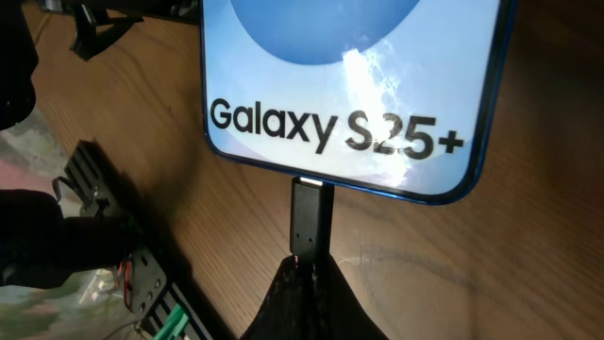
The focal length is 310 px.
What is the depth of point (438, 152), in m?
0.07
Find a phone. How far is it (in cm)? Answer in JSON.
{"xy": [349, 84], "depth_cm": 7.1}
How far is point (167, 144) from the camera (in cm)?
41.0
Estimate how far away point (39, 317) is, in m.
1.19
